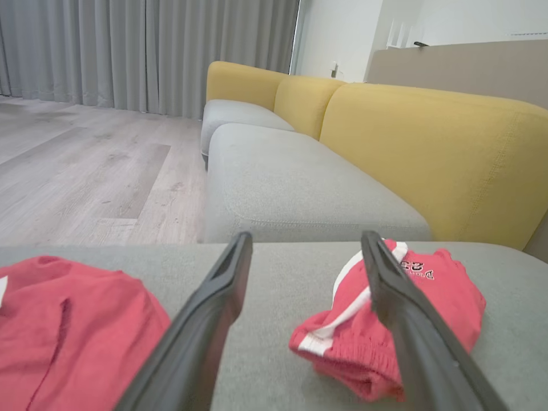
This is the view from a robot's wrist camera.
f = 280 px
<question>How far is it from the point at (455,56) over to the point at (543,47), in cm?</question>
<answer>36 centimeters</answer>
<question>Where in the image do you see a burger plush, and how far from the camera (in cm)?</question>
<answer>Not in view</answer>
